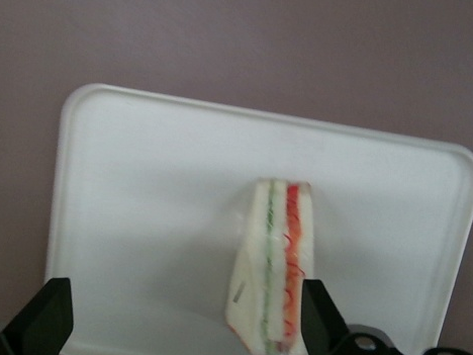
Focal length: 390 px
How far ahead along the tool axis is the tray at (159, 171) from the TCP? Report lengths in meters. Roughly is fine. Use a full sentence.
Looking down the gripper's axis, the fingertips are behind the tray at (159, 171) by 0.20 meters.
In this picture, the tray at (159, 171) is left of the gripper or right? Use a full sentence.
Relative to my fingers, the tray at (159, 171) is on my left.
